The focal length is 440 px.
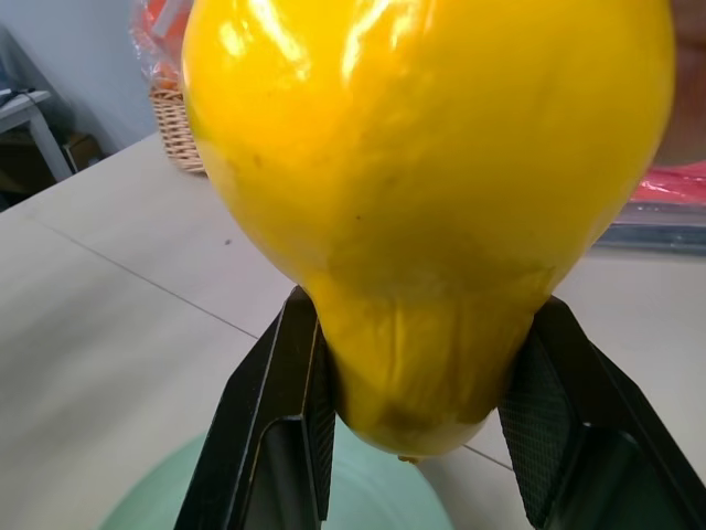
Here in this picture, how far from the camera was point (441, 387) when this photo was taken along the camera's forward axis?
0.07 m

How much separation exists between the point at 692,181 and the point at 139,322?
442 mm

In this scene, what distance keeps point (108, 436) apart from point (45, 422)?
57mm

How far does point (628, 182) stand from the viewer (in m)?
0.06

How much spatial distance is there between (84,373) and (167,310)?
0.08 metres

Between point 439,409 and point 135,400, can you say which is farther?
point 135,400

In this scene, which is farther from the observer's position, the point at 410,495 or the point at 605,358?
the point at 410,495

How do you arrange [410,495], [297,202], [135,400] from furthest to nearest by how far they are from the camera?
[135,400], [410,495], [297,202]

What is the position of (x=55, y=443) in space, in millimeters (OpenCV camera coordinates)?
(-192, 117, 283)

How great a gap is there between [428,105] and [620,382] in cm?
4.8

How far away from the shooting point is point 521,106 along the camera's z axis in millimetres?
57

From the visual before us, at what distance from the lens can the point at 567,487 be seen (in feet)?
0.20

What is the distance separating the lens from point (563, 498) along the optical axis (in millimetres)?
63

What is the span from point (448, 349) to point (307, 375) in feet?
0.07

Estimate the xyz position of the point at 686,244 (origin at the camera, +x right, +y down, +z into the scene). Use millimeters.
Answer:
(257, -15, 325)

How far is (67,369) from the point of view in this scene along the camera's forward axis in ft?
1.10

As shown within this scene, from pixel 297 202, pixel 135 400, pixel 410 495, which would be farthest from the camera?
pixel 135 400

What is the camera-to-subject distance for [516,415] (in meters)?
0.07

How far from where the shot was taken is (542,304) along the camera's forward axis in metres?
0.07

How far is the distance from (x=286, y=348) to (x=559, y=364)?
40mm

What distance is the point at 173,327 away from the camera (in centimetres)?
35.2

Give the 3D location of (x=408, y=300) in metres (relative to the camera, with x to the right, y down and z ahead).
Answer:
(0.008, 0.005, 0.060)
